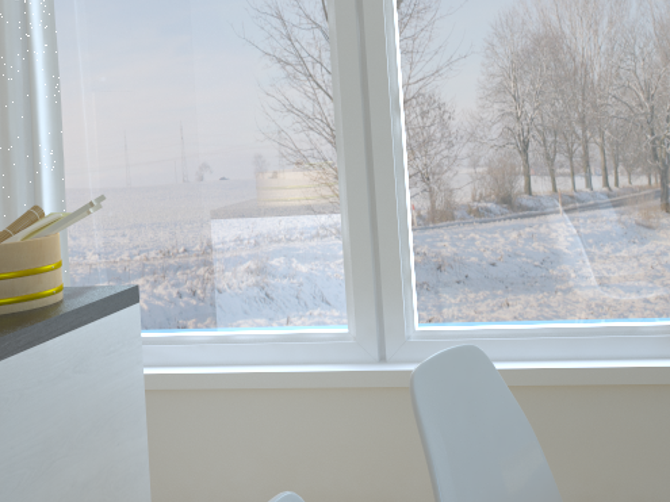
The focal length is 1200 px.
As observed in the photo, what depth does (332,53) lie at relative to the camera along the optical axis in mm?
3673

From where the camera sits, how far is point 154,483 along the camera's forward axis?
3.88m

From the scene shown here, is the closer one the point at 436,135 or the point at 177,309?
the point at 436,135

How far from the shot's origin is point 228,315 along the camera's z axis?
12.7 feet

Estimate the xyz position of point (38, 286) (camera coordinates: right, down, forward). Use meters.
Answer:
(-0.60, 0.07, 2.45)

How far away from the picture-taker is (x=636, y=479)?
11.6 feet

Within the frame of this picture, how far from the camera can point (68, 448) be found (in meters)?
2.37

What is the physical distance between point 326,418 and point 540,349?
0.68 m

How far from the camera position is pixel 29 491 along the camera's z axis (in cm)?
221

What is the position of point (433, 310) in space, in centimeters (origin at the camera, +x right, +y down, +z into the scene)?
(30, 18, 371)

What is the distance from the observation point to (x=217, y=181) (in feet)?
12.5

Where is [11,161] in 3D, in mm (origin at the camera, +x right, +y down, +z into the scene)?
(-1018, -279, 3758)

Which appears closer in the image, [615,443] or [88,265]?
[615,443]

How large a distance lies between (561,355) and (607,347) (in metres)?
0.14

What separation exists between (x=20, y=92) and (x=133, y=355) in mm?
1438

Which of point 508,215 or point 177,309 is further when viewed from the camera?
point 177,309

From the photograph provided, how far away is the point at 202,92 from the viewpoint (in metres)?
3.80

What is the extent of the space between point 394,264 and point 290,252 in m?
0.34

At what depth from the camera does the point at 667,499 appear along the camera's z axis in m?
3.53

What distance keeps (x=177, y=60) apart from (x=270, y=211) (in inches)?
22.5

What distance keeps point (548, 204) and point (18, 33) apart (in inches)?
69.0
